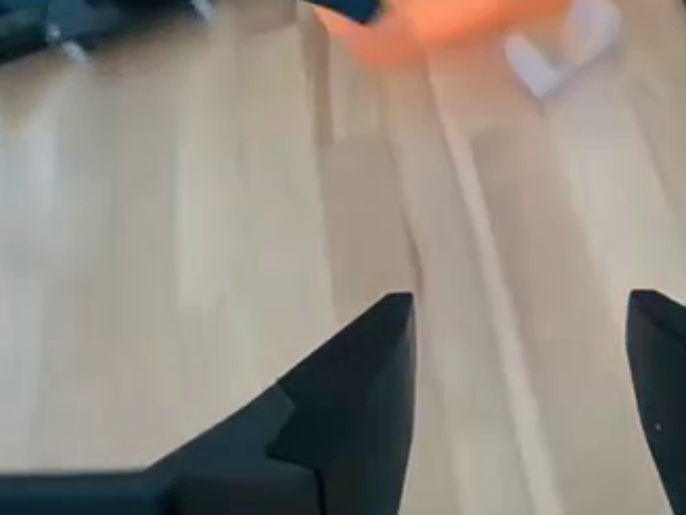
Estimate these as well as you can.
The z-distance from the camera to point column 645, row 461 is 30 cm.
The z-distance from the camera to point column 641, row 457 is 30 cm.
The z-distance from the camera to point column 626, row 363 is 31 cm.
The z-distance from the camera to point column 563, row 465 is 31 cm.
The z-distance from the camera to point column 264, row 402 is 7 cm.
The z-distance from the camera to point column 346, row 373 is 8 cm.
